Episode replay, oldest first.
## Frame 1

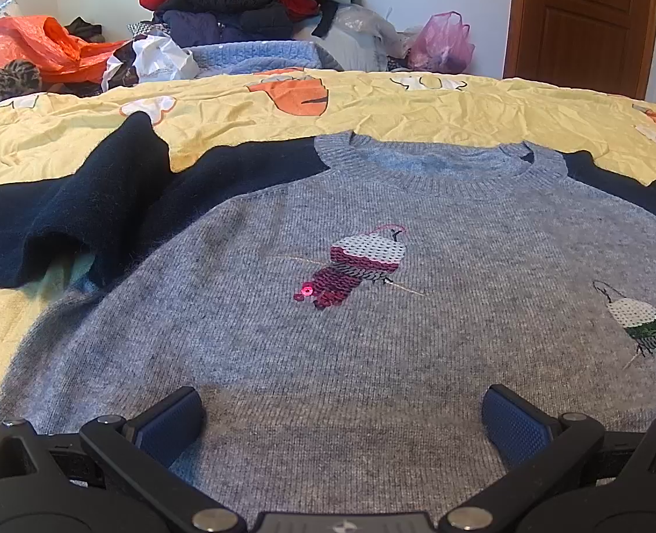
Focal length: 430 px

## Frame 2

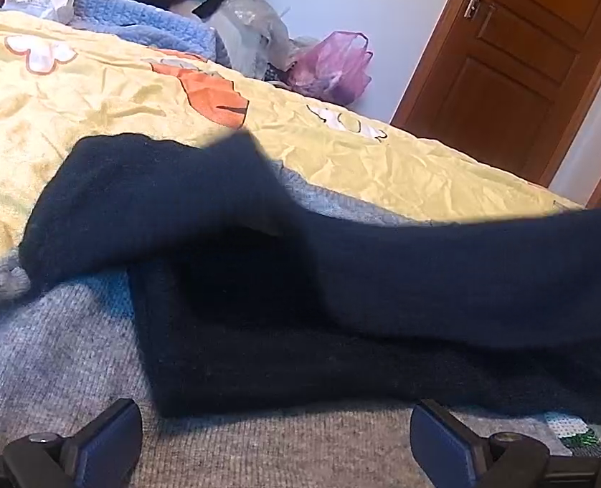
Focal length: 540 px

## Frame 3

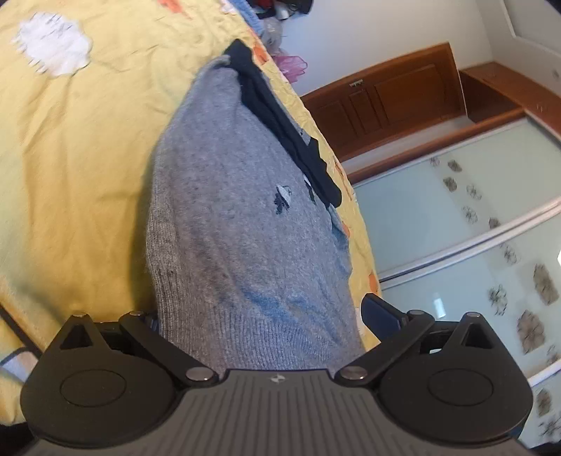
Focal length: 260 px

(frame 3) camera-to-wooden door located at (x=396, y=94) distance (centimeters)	221.3
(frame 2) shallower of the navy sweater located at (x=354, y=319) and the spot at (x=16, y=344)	spot at (x=16, y=344)
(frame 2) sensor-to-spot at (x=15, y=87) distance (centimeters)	31.7
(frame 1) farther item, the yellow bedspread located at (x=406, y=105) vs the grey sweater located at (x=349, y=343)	yellow bedspread
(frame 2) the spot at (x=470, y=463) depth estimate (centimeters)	10.0
